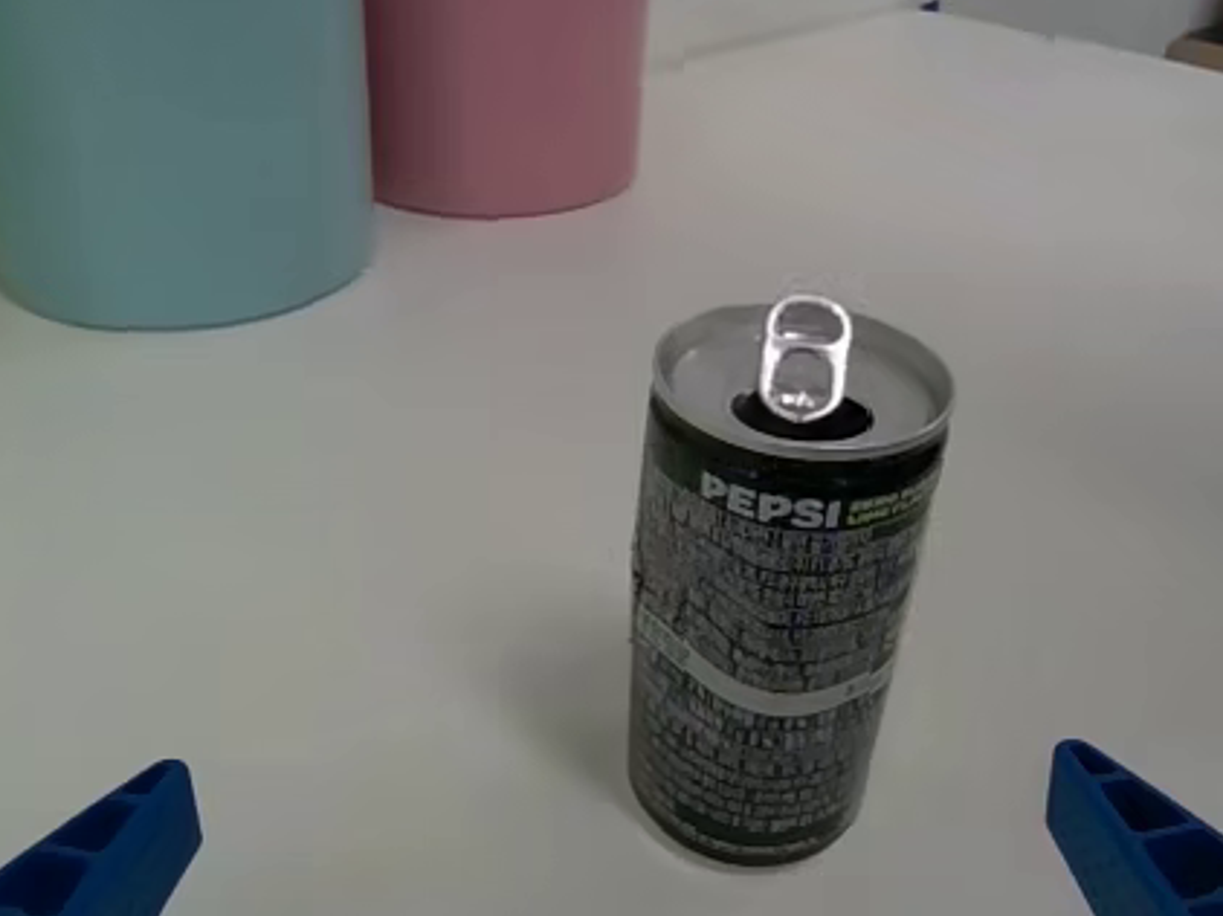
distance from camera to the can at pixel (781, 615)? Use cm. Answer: about 19.3 centimetres
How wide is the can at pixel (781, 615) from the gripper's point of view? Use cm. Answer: about 5.1 centimetres
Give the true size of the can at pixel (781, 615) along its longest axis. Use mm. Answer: about 116 millimetres
